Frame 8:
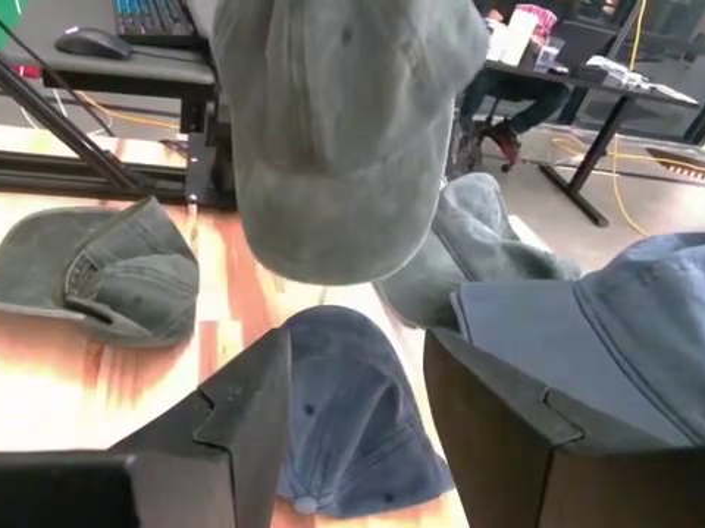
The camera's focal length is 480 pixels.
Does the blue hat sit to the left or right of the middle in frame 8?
right

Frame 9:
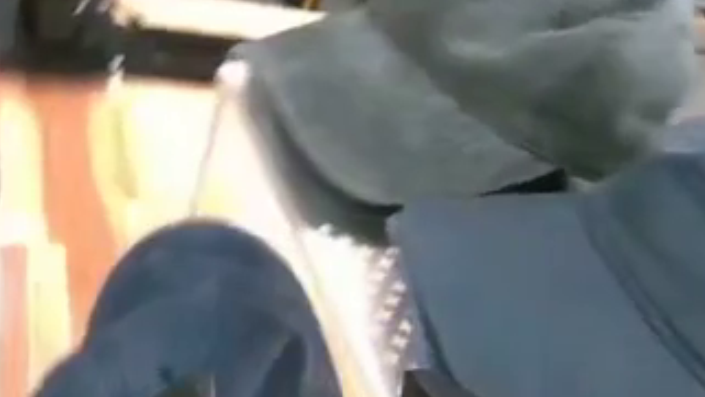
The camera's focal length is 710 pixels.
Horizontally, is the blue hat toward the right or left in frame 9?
left

